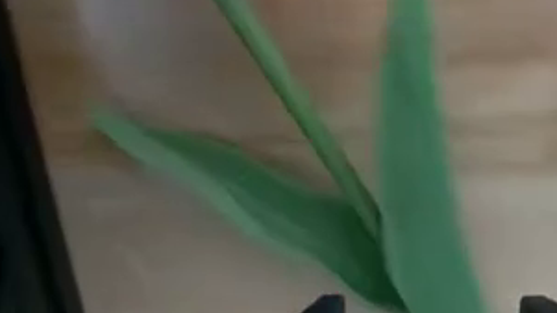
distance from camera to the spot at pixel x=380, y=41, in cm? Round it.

Approx. 12 centimetres.

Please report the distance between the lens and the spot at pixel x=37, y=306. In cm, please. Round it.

Approx. 15 centimetres.

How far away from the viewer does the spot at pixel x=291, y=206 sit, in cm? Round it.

Approx. 14 centimetres.

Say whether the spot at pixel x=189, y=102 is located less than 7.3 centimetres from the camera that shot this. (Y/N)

N.

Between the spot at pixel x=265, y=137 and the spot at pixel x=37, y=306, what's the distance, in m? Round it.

Approx. 0.07 metres.

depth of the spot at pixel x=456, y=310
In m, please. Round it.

Approx. 0.14 metres.

